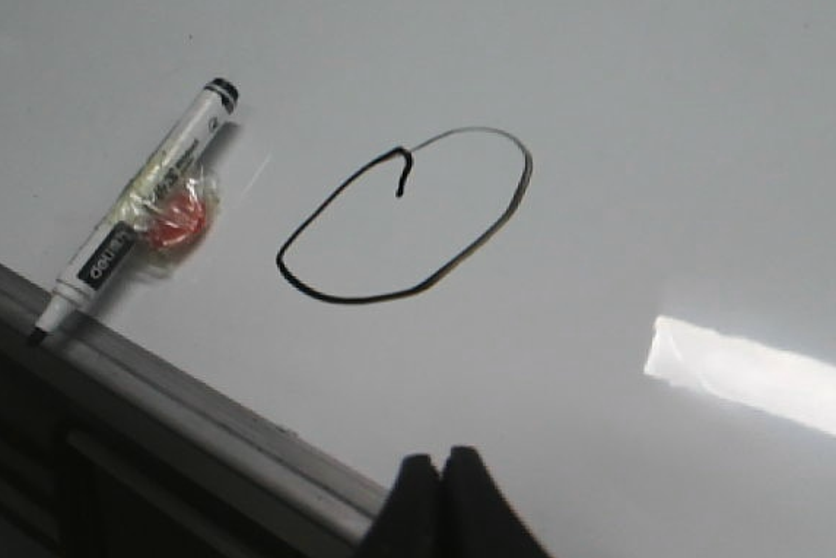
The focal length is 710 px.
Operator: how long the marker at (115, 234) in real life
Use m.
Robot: Tip to tip, the marker at (115, 234) measures about 0.135 meters.
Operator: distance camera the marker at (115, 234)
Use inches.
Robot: Along the camera's viewing axis, the marker at (115, 234) is 11.2 inches out.
